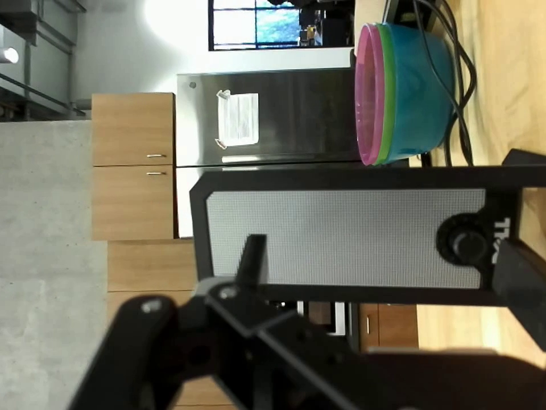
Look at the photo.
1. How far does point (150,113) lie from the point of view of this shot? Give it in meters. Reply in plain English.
Point (150,113) is at a depth of 2.406 m.
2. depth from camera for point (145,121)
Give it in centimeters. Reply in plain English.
Relative to the camera, point (145,121) sits at a depth of 240.8 cm.
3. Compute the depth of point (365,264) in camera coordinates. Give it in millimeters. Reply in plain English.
Point (365,264) appears at a camera distance of 186 mm.
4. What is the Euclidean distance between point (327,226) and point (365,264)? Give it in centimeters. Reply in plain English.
The direct distance between point (327,226) and point (365,264) works out to 2.5 cm.
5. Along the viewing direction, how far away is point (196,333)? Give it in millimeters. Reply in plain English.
The z-distance from the camera to point (196,333) is 111 mm.
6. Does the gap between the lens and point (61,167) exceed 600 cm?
No.
